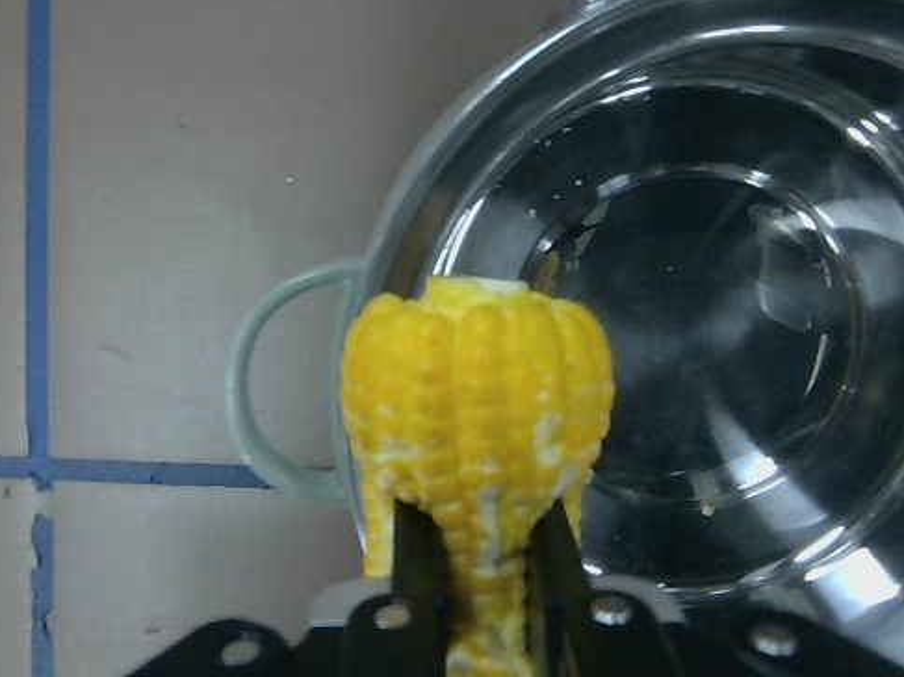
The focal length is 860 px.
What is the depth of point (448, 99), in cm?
36.2
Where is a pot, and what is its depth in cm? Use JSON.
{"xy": [739, 153], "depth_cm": 32.5}
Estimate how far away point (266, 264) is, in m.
0.371
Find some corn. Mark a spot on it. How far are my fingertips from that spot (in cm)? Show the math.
Where the fingertips would meet: pixel (474, 543), depth: about 16.0 cm
Corn: pixel (474, 381), depth: about 13.9 cm
Ahead = object depth - fingertip depth = 13.9 - 16.0 = -2.1 cm
Right of the fingertips: about -0.2 cm
Down from the fingertips: about -3.4 cm
Total distance = sqrt(ahead^2 + right^2 + down^2) = sqrt((-2.1)^2 + (-0.2)^2 + (-3.4)^2) = 4.0 cm
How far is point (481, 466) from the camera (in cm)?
13.8
